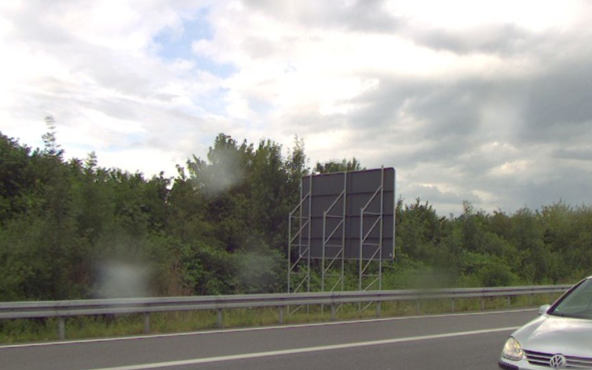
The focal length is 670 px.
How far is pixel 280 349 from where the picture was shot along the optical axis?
11.4 metres

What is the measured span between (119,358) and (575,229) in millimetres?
54536

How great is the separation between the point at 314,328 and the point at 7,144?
56.5 ft

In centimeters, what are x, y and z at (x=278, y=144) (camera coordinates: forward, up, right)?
(3519, 198, -90)

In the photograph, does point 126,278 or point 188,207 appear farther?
point 188,207

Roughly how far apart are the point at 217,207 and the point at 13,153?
1182 centimetres

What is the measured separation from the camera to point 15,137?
27630 mm

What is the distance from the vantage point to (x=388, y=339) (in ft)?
42.7

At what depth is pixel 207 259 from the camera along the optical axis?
30.9 m

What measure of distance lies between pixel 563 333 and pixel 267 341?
7011 mm

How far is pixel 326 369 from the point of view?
30.4 ft

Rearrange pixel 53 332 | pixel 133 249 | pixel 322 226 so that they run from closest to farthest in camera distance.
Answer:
pixel 53 332 → pixel 133 249 → pixel 322 226

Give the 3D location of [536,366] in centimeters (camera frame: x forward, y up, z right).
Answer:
(652, -172, 238)

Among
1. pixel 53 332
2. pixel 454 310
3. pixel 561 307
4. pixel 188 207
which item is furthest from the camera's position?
pixel 188 207

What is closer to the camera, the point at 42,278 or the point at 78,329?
the point at 78,329

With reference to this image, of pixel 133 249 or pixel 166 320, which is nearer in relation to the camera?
pixel 166 320

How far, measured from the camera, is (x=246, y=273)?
31.9 m

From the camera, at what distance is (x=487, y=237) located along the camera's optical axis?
1874 inches

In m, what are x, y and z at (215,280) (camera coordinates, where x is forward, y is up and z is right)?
(30.35, -4.21, -3.65)

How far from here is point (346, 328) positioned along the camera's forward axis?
1513 cm

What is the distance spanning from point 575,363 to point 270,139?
3035 centimetres

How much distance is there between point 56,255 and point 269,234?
19.0m

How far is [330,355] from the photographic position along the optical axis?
1064 cm
